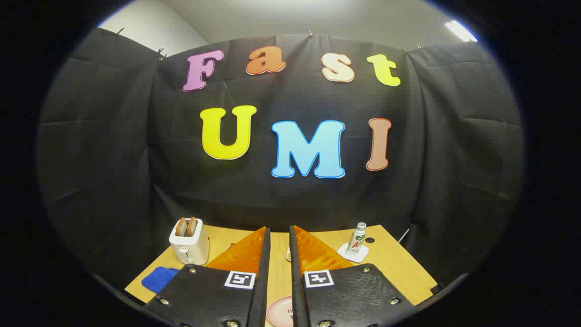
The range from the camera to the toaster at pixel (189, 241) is 44 cm.
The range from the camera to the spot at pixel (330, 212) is 82 cm.
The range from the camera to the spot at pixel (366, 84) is 73 cm.
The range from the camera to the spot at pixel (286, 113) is 73 cm.
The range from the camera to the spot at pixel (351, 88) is 73 cm.
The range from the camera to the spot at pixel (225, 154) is 73 cm.
